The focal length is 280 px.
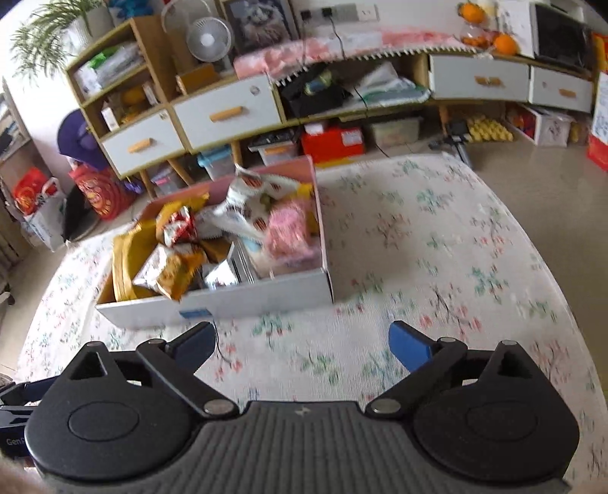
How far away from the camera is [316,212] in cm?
26.6

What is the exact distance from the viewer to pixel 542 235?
59.2cm

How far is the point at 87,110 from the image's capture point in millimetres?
792

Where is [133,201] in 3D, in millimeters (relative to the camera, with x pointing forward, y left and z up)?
(1226, 847, 288)

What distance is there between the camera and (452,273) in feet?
0.754

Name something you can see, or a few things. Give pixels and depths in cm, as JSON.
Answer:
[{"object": "yellow packet", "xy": [127, 262], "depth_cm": 25.6}, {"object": "pink wrapped snack", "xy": [287, 230], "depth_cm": 24.5}]

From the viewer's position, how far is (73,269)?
0.406m

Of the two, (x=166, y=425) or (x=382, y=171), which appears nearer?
(x=166, y=425)

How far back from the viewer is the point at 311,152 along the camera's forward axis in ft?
3.313

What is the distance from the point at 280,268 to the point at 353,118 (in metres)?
0.856

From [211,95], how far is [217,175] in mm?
360

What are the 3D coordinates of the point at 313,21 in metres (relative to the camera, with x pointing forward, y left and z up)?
(0.820, -0.047, 0.934)

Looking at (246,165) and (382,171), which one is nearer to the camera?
(382,171)

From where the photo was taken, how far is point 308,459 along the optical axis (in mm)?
41

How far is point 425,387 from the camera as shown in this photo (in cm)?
6.1

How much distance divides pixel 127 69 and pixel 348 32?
0.792 metres

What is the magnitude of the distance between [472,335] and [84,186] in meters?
1.548
